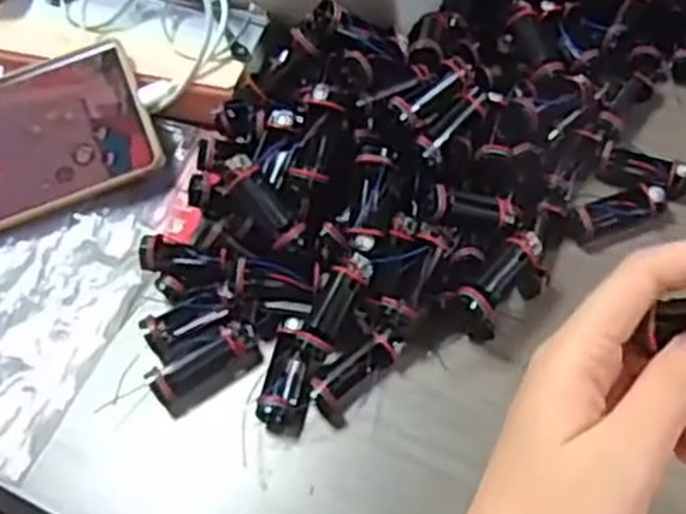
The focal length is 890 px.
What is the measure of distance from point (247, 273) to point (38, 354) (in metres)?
0.11

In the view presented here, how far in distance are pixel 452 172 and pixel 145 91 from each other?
6.75 inches

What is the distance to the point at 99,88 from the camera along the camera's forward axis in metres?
0.48

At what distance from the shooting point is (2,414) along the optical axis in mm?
431

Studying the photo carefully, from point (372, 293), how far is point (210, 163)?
0.10 metres

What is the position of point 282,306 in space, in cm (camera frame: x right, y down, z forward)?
(-2.7, 2.3, 42.5)

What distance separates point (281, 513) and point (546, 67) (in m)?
0.26

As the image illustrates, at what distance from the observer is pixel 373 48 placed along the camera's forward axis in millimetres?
425

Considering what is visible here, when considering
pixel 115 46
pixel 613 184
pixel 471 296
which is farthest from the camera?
pixel 115 46

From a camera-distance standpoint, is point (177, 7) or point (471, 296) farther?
point (177, 7)

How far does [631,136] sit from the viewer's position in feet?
1.51

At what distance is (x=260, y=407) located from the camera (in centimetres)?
39.9

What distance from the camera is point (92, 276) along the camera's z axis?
1.516ft

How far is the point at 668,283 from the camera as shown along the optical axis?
0.26 metres

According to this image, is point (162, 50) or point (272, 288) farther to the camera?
point (162, 50)

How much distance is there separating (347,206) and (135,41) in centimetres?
17.0

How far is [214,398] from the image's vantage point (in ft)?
1.39

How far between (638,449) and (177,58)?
1.120 feet

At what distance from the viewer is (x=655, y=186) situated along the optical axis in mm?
424

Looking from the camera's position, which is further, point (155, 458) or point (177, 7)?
point (177, 7)

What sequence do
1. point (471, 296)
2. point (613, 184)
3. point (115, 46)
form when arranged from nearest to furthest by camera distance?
point (471, 296), point (613, 184), point (115, 46)

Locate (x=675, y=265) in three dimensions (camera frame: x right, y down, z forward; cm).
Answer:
(10.0, 0.3, 26.0)

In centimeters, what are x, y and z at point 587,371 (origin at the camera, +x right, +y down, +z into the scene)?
(7.1, 3.4, 25.5)
